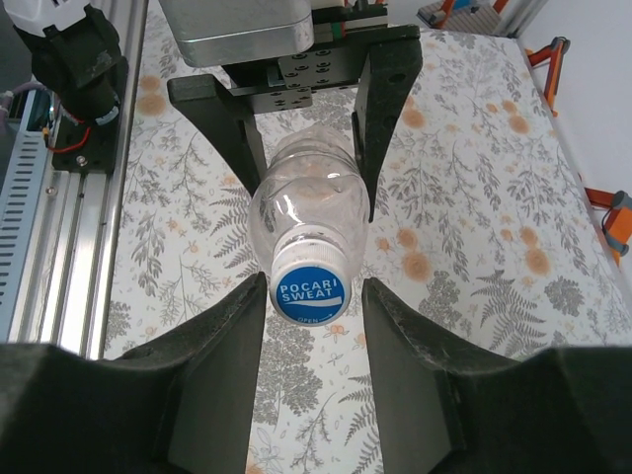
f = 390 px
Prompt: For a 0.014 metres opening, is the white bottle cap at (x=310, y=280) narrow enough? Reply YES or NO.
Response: NO

